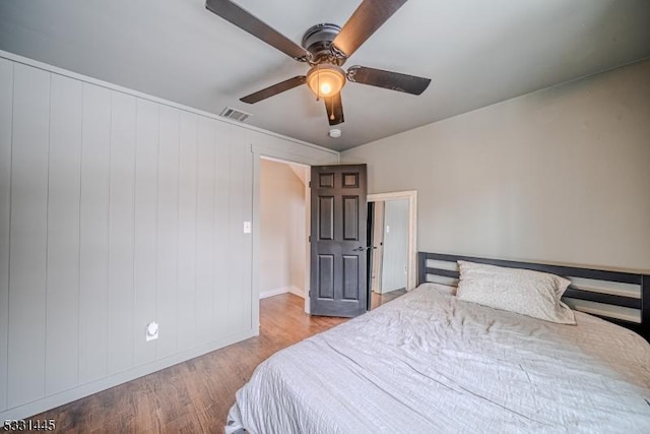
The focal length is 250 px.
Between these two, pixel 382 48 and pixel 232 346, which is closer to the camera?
pixel 382 48

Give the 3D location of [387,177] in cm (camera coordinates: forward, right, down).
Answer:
(323, 82, -52)

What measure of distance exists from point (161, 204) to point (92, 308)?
93 centimetres

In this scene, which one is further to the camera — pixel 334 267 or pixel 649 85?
pixel 334 267

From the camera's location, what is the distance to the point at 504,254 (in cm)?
223

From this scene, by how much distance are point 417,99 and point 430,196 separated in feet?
3.49

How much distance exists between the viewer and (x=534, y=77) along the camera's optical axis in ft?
6.15

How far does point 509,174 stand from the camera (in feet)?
7.28

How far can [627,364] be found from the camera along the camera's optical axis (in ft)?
3.99

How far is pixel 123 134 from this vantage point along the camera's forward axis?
6.68 ft

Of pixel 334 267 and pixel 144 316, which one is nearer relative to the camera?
pixel 144 316

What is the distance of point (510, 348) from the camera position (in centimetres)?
133

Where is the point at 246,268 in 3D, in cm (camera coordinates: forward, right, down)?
(277, -89, 58)

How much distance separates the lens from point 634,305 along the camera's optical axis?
64.0 inches

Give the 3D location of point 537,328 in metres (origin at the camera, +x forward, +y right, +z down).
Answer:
(1.56, 1.35, 0.71)

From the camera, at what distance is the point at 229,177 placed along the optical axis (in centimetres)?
263

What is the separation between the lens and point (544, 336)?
4.77 feet

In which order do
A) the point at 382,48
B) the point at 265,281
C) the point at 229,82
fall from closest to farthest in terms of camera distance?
the point at 382,48 < the point at 229,82 < the point at 265,281

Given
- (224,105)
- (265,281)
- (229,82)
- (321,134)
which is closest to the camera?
(229,82)

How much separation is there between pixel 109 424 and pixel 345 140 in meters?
3.43

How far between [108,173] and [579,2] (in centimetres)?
318

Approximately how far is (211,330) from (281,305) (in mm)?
1383

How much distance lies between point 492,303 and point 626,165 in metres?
1.31
